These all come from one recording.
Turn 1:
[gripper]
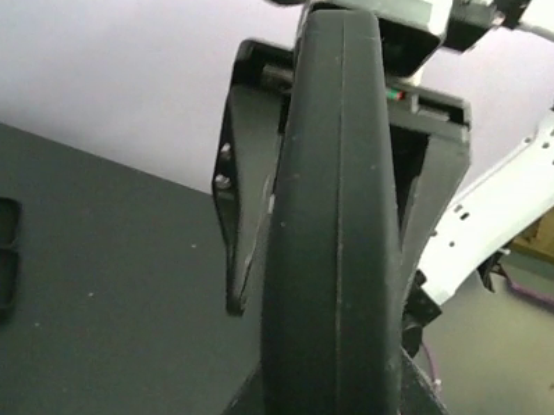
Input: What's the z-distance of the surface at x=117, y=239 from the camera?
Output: 60 centimeters
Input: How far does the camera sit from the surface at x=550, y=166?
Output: 44 centimeters
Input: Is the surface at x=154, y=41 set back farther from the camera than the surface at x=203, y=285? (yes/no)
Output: yes
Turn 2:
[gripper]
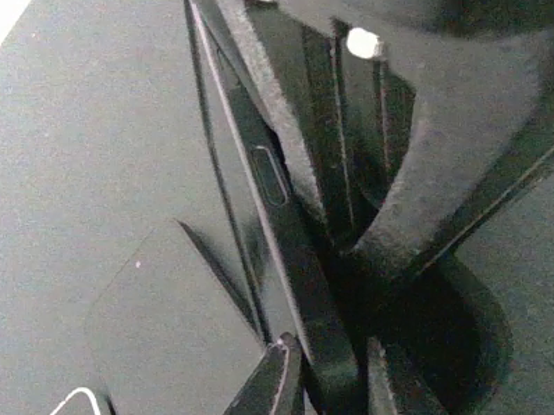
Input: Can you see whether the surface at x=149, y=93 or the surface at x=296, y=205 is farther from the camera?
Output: the surface at x=149, y=93
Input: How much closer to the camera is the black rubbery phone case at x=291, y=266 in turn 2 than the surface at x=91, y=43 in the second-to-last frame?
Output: 60 centimeters
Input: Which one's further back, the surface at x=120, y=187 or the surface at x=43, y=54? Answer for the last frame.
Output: the surface at x=43, y=54
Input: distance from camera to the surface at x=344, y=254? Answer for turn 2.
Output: 10 centimeters
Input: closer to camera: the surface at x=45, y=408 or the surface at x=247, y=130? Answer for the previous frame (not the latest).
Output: the surface at x=247, y=130
